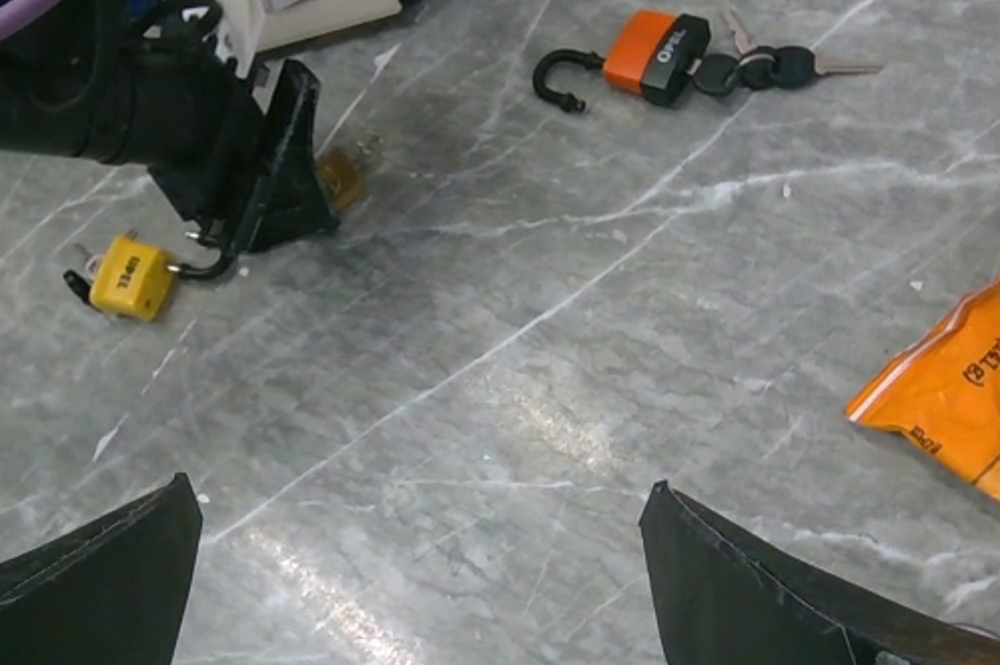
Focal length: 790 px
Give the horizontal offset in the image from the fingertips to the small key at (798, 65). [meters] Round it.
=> Best guess: 0.18 meters to the right.
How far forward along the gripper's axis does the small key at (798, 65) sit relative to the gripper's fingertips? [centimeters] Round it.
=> Roughly 31 centimeters.
